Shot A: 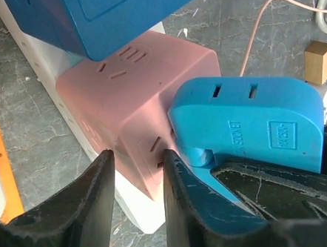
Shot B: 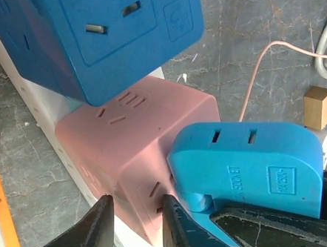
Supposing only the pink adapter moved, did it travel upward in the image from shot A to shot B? no
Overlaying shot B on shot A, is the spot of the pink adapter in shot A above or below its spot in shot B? above
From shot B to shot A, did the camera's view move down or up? down
